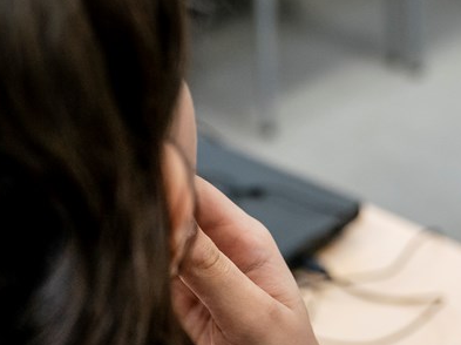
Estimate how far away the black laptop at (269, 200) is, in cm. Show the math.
Opposite edges: (197, 146), (357, 215)
Actual size ≈ 17.0 cm
Size in pixels = √((357 − 197)² + (215 − 146)²) = 174 px
Focal length ≈ 1190 px
Distance from the camera = focal length × actual size ÷ size in pixels = 1190 × 17.0 ÷ 174 = 116.3 cm
